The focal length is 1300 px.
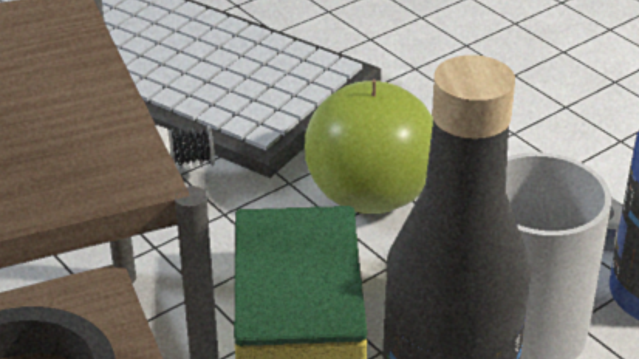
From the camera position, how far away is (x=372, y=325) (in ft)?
2.30

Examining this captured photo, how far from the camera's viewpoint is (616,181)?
2.626ft

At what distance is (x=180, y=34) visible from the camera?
90.4cm

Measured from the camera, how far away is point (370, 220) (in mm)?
772

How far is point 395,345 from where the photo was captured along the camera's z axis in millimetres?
542

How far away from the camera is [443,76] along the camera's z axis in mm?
477

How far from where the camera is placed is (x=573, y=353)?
0.68 m

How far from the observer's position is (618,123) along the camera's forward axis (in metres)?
0.85

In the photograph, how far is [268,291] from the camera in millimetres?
667
